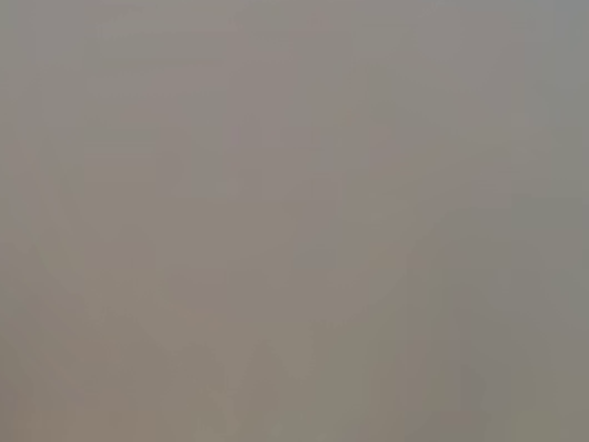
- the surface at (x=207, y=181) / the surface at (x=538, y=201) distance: 0.128m
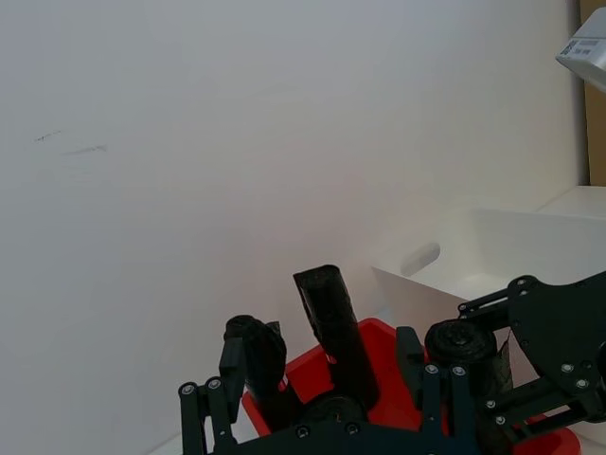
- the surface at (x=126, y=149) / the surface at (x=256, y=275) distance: 0.212m
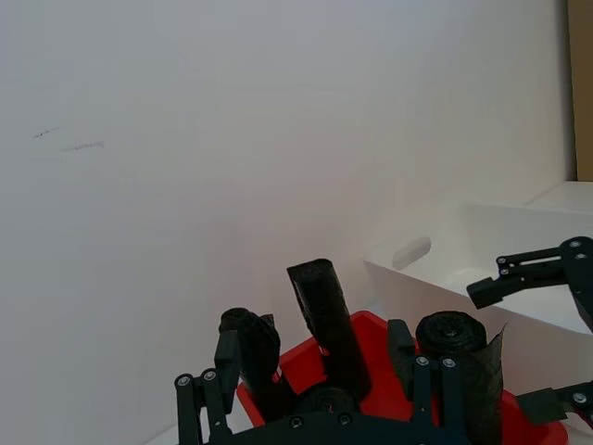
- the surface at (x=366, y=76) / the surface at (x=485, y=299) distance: 0.384m
